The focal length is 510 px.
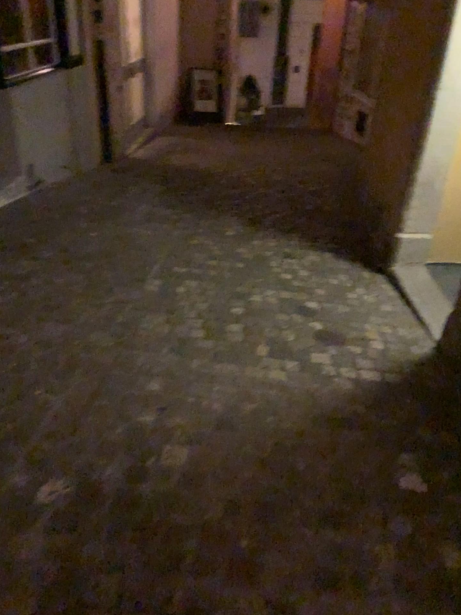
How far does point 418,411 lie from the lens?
6.87ft

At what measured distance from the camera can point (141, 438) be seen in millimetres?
1844

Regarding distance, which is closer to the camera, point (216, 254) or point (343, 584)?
point (343, 584)

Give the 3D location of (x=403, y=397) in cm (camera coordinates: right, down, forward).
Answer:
(76, 39, 226)

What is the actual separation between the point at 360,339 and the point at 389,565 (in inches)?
56.3

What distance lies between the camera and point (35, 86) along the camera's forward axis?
4384 millimetres

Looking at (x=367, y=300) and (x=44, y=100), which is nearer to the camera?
(x=367, y=300)

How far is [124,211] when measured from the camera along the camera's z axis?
4472mm

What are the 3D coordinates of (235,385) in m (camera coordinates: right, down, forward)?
(0.02, 0.33, 2.21)

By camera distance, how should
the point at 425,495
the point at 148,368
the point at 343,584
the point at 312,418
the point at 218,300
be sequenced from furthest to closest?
the point at 218,300 > the point at 148,368 > the point at 312,418 > the point at 425,495 > the point at 343,584

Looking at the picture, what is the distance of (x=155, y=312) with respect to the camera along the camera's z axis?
9.06 feet

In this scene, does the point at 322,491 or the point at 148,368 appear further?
the point at 148,368

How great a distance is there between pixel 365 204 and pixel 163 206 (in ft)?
6.05

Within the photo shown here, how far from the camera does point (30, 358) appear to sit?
7.37ft

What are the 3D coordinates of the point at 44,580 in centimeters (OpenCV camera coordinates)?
(-49, 71, 135)

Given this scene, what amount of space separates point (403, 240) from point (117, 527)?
8.62ft

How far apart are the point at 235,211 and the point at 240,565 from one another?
147 inches

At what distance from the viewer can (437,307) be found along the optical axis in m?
3.01

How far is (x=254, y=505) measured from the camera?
62.9 inches

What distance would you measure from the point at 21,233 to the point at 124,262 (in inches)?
35.1

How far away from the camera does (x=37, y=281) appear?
9.72ft

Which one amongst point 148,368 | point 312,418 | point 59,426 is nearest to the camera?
point 59,426

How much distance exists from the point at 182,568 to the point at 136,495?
28 centimetres
